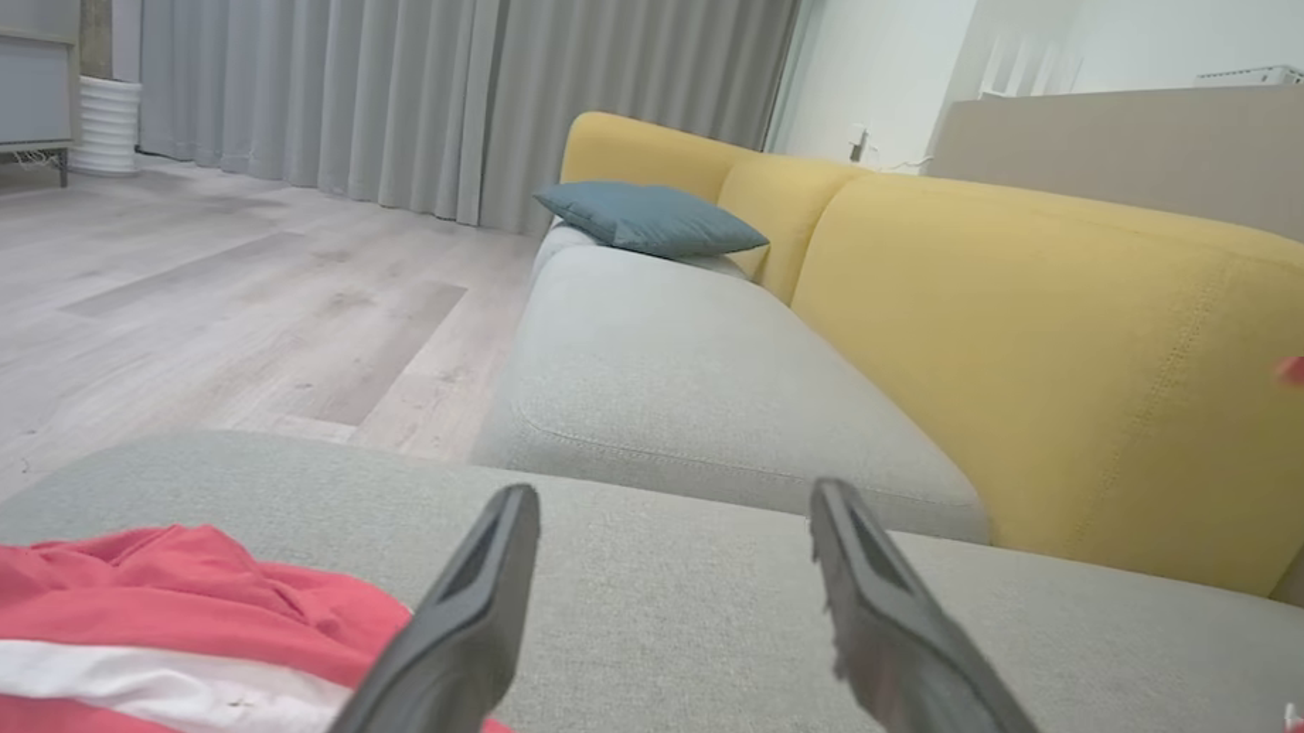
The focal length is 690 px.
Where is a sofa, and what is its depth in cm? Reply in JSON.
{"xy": [714, 392], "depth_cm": 78.0}
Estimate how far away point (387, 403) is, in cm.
139.5
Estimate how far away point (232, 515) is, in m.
0.370
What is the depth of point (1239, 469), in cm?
67.5
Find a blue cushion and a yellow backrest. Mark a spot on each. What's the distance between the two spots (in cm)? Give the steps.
Blue cushion: at (647, 220), depth ≈ 170.4 cm
Yellow backrest: at (1038, 344), depth ≈ 80.0 cm
Offset across the image ≈ 65.2 cm
Depth offset = 170.4 - 80.0 = 90.4 cm
Straight-line distance = √(offset across the image² + depth offset²) = √(65.2² + 90.4²) = 111.5 cm
